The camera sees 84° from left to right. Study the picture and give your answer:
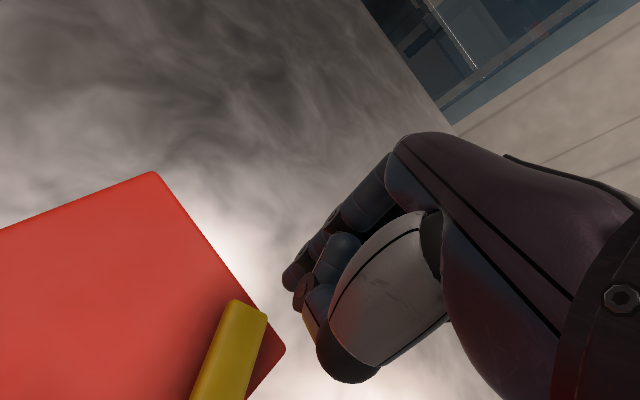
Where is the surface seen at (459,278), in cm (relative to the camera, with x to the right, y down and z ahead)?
(2.5, 1.4, 6.4)

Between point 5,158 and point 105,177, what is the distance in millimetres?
46

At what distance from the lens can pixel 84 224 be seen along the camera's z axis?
0.140 metres

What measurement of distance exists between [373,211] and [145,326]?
99 millimetres

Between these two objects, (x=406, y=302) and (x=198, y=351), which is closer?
(x=406, y=302)

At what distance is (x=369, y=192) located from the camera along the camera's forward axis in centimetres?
12.4

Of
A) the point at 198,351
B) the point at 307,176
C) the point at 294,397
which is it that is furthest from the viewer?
the point at 307,176

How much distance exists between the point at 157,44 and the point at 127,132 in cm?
9.4

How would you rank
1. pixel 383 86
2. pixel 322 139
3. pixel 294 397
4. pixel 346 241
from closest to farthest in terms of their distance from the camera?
pixel 346 241, pixel 294 397, pixel 322 139, pixel 383 86

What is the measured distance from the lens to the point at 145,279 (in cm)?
14.5

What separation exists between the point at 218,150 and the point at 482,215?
0.243m

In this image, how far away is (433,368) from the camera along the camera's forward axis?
0.321m

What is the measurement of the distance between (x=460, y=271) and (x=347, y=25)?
0.542 meters

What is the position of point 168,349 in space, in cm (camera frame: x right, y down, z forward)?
(-5.9, 5.9, 13.9)

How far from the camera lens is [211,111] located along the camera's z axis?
0.955 ft

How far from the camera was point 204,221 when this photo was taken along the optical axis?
244mm

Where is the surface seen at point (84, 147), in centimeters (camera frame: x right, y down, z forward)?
(-14.3, -3.2, 21.6)

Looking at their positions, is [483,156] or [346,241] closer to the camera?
[483,156]

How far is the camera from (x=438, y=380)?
31.9cm

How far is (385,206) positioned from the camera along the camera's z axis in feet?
0.410

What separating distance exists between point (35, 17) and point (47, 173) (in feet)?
0.381

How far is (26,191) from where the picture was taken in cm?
18.7

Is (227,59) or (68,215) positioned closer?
(68,215)
